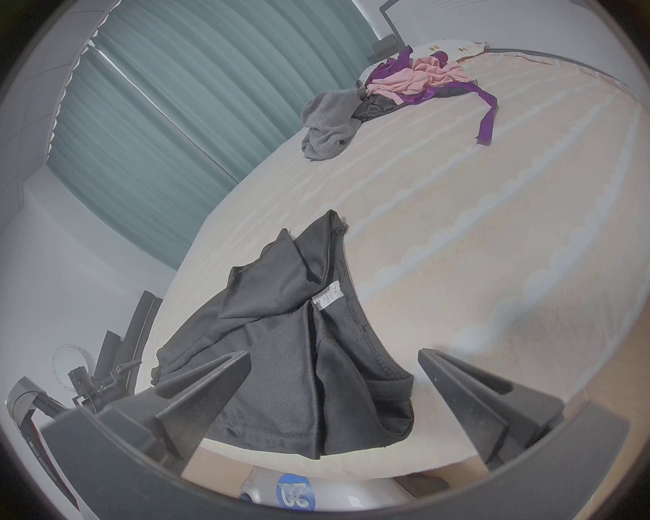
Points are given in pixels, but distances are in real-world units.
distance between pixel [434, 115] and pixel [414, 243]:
286 mm
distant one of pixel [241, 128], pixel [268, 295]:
Pixel [241, 128]
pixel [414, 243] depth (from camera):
149 mm
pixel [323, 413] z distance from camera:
104 mm
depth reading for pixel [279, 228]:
322 mm
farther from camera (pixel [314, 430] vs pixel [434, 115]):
Pixel [434, 115]
